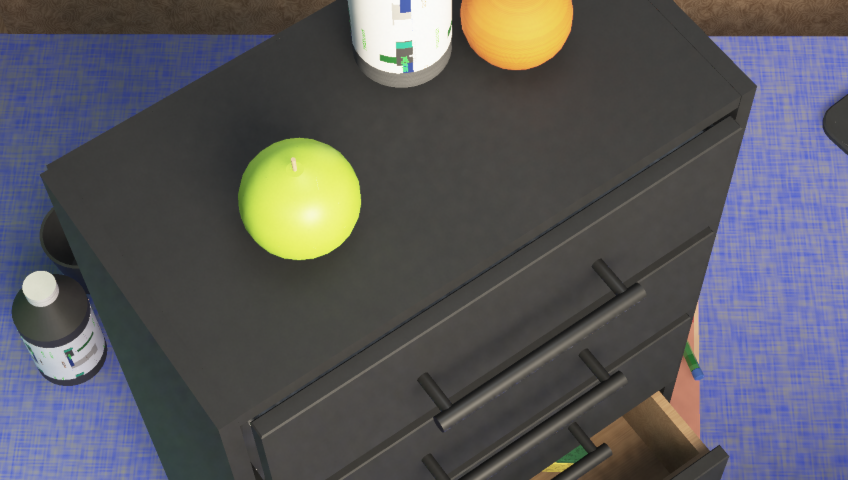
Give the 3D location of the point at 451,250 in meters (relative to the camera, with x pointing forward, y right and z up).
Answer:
(0.936, 0.015, -0.006)

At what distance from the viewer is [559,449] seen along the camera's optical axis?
49.42 inches

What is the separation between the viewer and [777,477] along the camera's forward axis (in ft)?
5.073

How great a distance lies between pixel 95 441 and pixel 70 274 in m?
0.162

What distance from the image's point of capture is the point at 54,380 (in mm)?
1597

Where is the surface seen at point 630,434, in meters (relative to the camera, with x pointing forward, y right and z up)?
(1.418, 0.176, -0.166)

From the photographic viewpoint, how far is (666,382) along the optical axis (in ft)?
4.254

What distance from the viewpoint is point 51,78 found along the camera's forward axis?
5.842ft

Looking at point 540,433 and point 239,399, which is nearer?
point 239,399

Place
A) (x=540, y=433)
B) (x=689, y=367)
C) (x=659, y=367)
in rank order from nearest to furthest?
(x=540, y=433), (x=659, y=367), (x=689, y=367)

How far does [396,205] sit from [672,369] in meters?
0.407

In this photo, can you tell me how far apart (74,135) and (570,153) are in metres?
0.902

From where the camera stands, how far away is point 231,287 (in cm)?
92.7

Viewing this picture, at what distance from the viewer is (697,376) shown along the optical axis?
5.204 feet

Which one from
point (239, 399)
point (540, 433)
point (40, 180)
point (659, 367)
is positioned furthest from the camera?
point (40, 180)

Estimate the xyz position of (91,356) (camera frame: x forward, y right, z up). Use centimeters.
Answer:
(158.0, -31.5, -11.1)

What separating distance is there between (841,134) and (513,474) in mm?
669

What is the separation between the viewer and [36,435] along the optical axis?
1580 millimetres

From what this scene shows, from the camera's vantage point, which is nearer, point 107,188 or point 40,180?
point 107,188

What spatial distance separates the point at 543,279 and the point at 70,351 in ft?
2.298

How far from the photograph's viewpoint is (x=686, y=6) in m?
1.968

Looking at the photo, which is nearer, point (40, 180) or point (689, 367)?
point (689, 367)

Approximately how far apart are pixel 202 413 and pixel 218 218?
11.5 cm
